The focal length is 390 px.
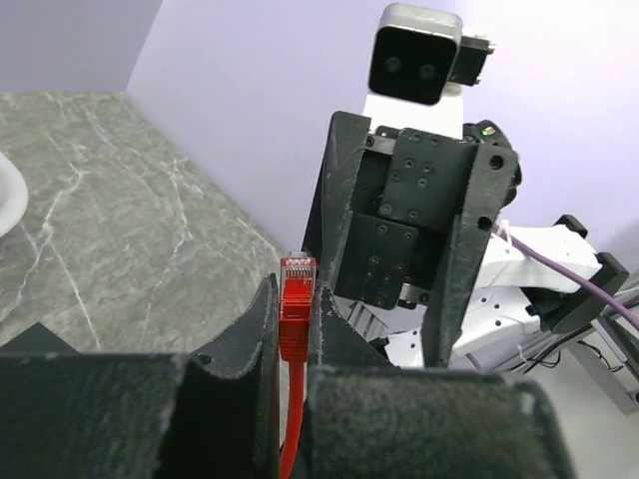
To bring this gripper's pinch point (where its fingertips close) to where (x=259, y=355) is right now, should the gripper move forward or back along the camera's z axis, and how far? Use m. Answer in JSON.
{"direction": "back", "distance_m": 0.072}

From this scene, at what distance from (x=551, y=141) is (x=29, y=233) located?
787mm

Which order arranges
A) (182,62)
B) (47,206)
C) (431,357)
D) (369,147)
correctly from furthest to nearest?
(182,62) → (47,206) → (369,147) → (431,357)

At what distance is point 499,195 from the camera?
0.612 feet

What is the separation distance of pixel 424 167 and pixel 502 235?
0.719ft

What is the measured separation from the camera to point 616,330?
1.962 ft

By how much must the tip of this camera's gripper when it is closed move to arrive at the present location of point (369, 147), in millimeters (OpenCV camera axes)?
(33, -68, 58)

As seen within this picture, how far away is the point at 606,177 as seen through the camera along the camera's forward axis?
63.2 centimetres

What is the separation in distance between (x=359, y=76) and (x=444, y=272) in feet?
2.00

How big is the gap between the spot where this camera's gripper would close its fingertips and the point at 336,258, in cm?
3.1

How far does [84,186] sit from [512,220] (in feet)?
2.39

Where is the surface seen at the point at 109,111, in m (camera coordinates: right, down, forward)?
(-0.424, -0.266, 0.786)

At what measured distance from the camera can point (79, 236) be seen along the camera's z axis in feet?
1.79

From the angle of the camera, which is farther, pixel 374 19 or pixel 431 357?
pixel 374 19

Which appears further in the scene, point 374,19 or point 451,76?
point 374,19

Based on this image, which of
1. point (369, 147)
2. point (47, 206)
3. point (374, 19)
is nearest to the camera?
point (369, 147)

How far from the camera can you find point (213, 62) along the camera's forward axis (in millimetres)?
782

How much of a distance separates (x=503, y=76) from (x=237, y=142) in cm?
51.3

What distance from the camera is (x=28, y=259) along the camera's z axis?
0.48m

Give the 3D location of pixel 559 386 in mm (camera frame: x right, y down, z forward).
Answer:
(527, 316, 843)

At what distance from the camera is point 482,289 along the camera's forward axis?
50.2 centimetres

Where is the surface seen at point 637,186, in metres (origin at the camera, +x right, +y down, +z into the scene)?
(0.514, -0.090, 0.622)

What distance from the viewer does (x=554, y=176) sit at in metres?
0.66

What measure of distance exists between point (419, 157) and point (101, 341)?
0.44 m

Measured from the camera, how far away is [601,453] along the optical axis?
871 mm

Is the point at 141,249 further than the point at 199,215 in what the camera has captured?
No

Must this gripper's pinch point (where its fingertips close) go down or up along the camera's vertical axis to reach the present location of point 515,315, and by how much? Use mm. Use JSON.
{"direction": "down", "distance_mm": 73}
